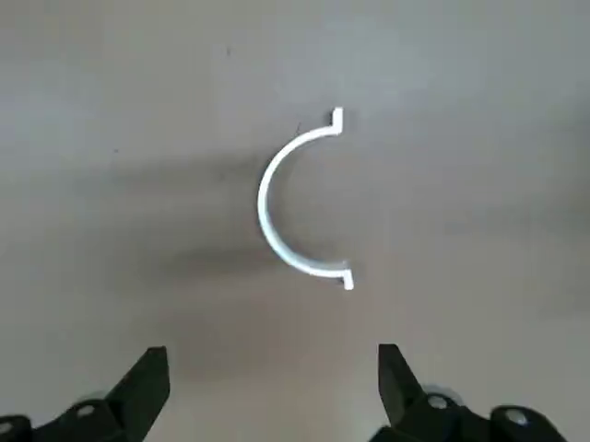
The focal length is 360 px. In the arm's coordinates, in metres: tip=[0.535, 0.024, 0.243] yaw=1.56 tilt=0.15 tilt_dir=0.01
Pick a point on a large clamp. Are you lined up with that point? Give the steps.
Large clamp: pixel (264, 204)
Where the gripper would land: (288, 215)
Error right in the picture ≈ -0.025 m
Error up in the picture ≈ 0.014 m
Picture right, in the arm's axes = (cos(yaw), sin(yaw)) = (cos(1.56), sin(1.56)) = (0.011, 1.000)
Picture up, in the arm's axes = (-sin(yaw), cos(yaw)) = (-1.000, 0.011)
Move = error right × picture right + error up × picture up = -0.025 × (0.011, 1.000) + 0.014 × (-1.000, 0.011) = (-0.014, -0.025) m
Goal = tip + move = (0.535, 0.024) + (-0.014, -0.025) = (0.521, -0.001) m
Distance to move = √((-0.014)² + (-0.025)²) = 0.029 m
Lined up (within 0.02 m)? 0.029 ≥ 0.02, so no
